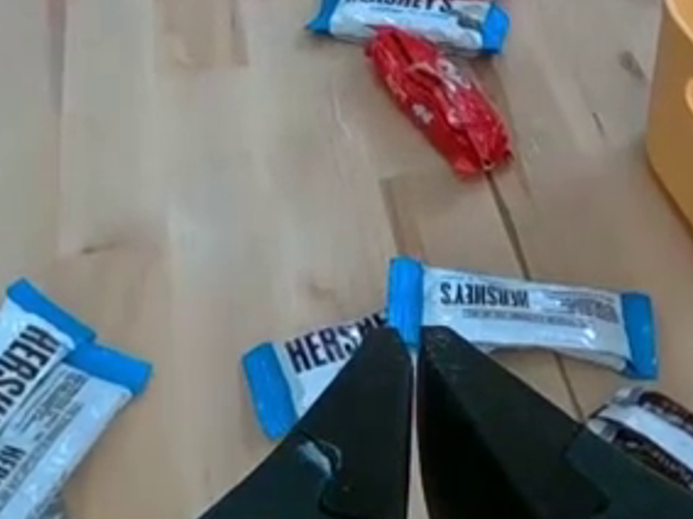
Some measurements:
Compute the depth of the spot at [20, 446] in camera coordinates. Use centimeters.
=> Around 25.0 centimeters.
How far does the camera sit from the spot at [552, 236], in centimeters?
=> Around 30.8 centimeters.
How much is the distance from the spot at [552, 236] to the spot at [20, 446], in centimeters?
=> Around 20.1 centimeters.
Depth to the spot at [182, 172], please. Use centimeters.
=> Around 33.3 centimeters.
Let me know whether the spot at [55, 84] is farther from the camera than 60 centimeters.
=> No.
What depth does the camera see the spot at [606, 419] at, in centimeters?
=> Around 25.4 centimeters.
